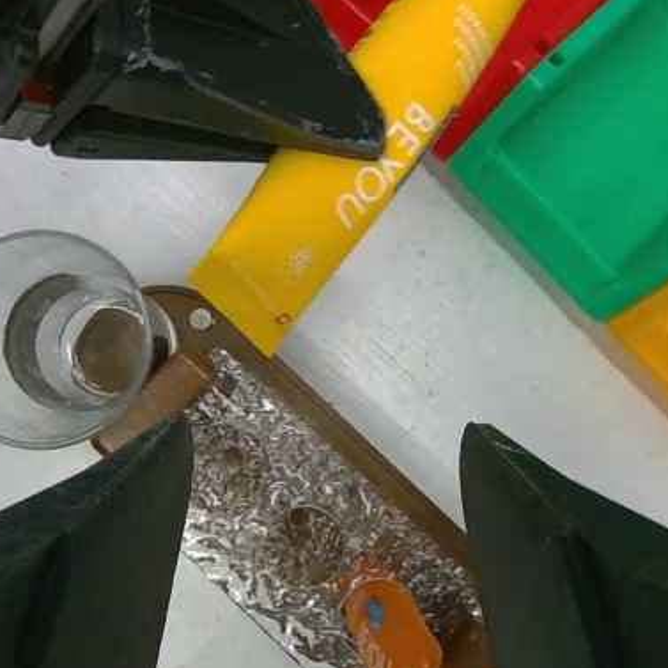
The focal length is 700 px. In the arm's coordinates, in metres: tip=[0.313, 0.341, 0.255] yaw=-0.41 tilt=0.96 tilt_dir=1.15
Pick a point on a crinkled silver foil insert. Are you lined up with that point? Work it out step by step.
Crinkled silver foil insert: pixel (282, 520)
Spot straight below the gripper: (322, 422)
Error right in the image ≈ -0.017 m
Error up in the image ≈ -0.041 m
Image right, in the arm's axes = (cos(yaw), sin(yaw)) = (cos(-0.41), sin(-0.41)) = (0.917, -0.399)
Image up, in the arm's axes = (-sin(yaw), cos(yaw)) = (0.399, 0.917)
Move = error right × image right + error up × image up = -0.017 × (0.917, -0.399) + (-0.041) × (0.399, 0.917) = (-0.032, -0.031) m
Goal = tip + move = (0.313, 0.341) + (-0.032, -0.031) = (0.281, 0.310) m
Distance to move = √((-0.032)² + (-0.031)²) = 0.045 m
Lined up (within 0.02 m)? 0.045 ≥ 0.02, so no
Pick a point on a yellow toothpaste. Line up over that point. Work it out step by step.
Yellow toothpaste: pixel (420, 59)
Spot straight below the gripper: (322, 422)
Error right in the image ≈ 0.025 m
Error up in the image ≈ 0.099 m
Image right, in the arm's axes = (cos(yaw), sin(yaw)) = (cos(-0.41), sin(-0.41)) = (0.917, -0.399)
Image up, in the arm's axes = (-sin(yaw), cos(yaw)) = (0.399, 0.917)
Move = error right × image right + error up × image up = 0.025 × (0.917, -0.399) + 0.099 × (0.399, 0.917) = (0.062, 0.081) m
Goal = tip + move = (0.313, 0.341) + (0.062, 0.081) = (0.375, 0.422) m
Distance to move = √(0.062² + 0.081²) = 0.102 m
Lined up before moving (within 0.02 m)? 0.102 ≥ 0.02, so no
